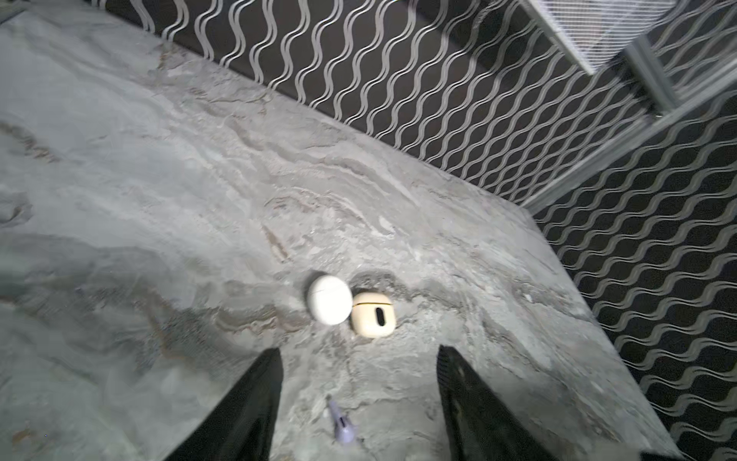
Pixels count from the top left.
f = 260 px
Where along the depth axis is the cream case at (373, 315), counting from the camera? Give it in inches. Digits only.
11.0
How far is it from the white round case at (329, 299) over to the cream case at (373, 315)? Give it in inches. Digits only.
2.0
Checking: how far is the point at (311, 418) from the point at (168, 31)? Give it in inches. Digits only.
21.3
